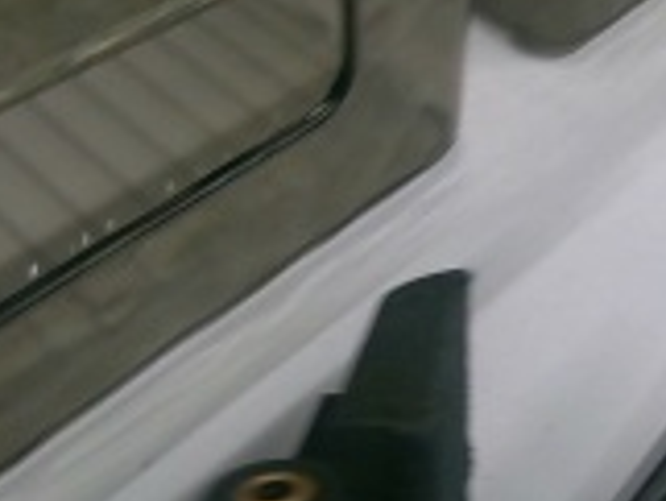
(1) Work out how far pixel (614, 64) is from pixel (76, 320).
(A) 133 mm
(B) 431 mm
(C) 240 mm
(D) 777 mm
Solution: A
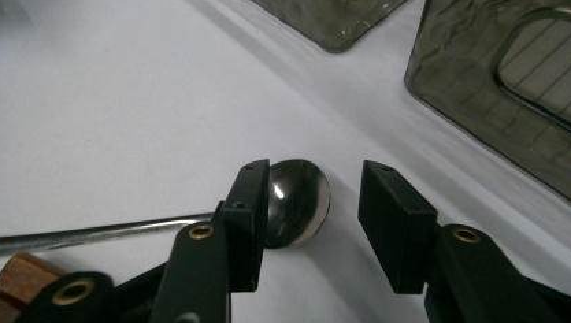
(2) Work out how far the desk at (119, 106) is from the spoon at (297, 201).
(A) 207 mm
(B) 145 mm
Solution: B
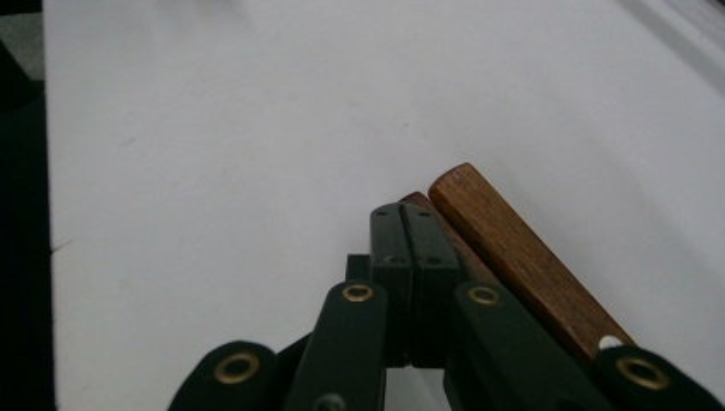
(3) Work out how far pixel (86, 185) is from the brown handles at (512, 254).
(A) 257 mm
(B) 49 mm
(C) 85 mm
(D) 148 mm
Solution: D
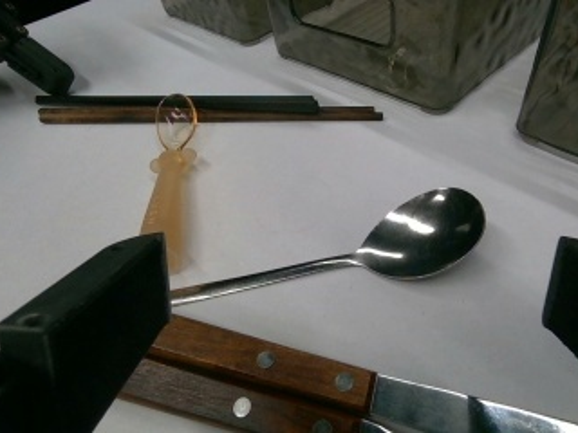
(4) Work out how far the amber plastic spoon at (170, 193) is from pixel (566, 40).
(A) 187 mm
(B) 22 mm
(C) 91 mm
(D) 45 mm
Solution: A
